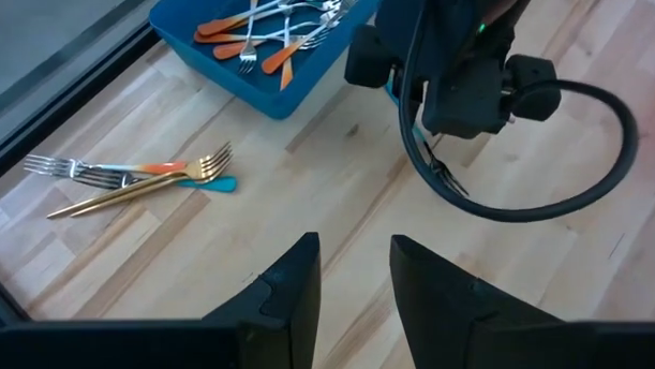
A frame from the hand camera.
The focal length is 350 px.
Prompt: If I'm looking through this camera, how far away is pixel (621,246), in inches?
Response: 14.2

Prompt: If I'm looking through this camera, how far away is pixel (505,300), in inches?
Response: 2.6

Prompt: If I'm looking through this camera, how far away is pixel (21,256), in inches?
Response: 14.3

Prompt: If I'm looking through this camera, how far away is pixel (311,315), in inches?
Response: 3.2

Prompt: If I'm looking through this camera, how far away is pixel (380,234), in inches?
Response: 14.4

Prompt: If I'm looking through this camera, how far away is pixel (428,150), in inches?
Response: 15.4

